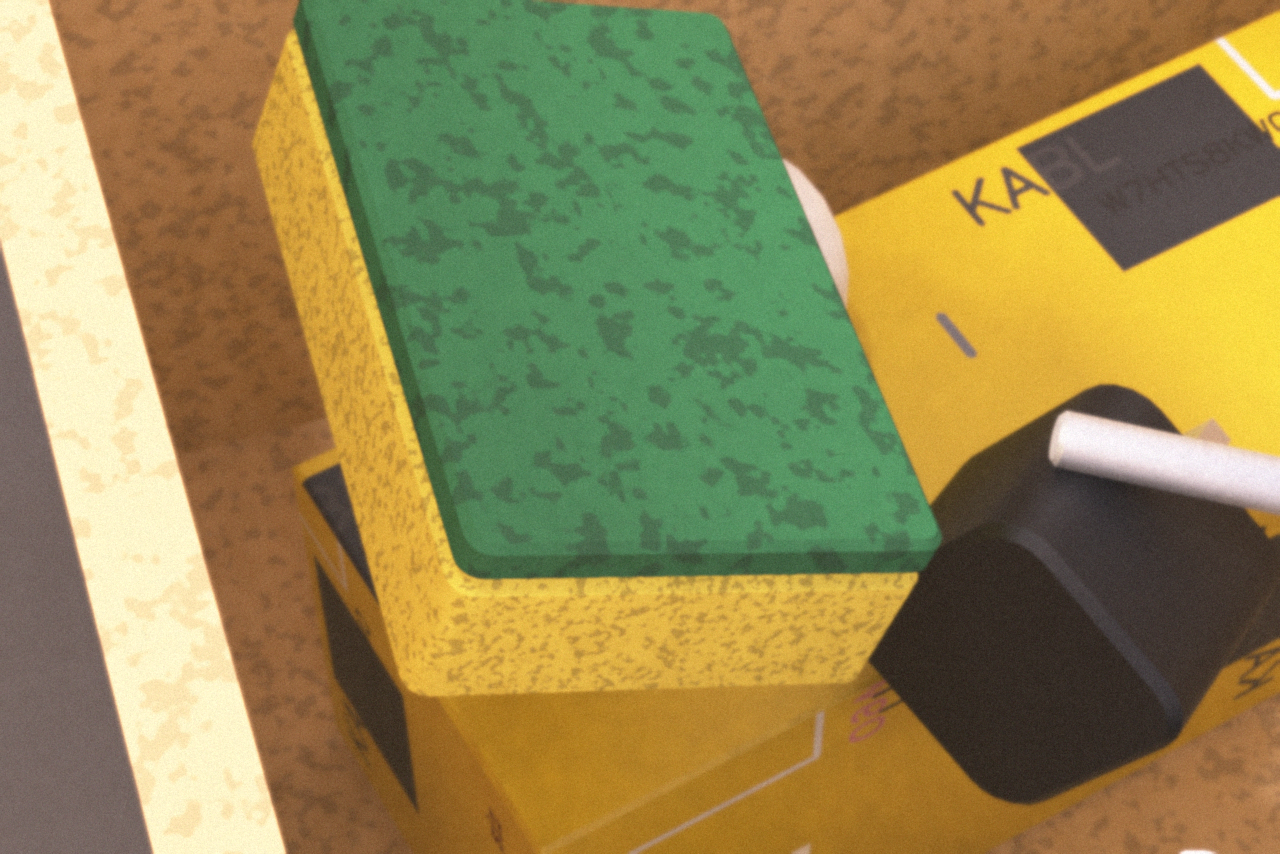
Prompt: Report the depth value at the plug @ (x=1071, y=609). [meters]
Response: 0.37 m.

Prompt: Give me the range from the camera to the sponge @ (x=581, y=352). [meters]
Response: 0.34 m.

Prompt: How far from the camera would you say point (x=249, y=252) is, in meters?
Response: 0.49 m.

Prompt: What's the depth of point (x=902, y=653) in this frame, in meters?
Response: 0.39 m.

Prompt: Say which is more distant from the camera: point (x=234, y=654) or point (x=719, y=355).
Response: Point (x=234, y=654).

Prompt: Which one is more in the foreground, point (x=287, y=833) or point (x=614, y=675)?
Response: Point (x=614, y=675).

